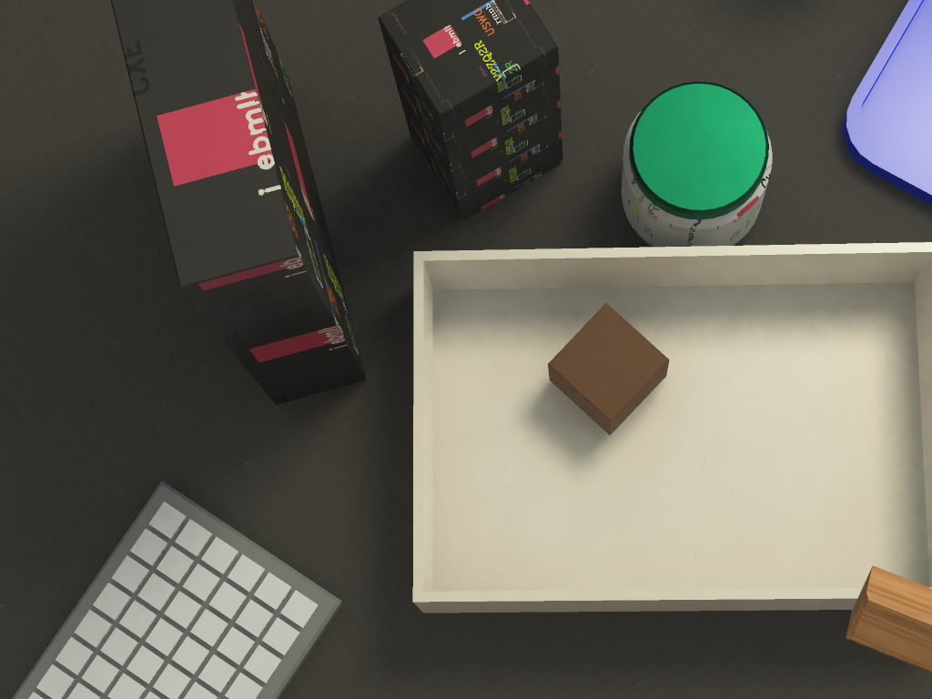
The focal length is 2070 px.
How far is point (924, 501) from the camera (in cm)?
120.8
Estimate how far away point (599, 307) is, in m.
1.243
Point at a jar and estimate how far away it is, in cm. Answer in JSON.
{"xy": [695, 167], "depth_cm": 116.2}
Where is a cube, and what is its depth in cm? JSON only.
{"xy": [608, 369], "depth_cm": 118.5}
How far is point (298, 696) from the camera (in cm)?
120.9
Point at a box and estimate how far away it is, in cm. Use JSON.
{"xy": [477, 94], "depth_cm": 106.5}
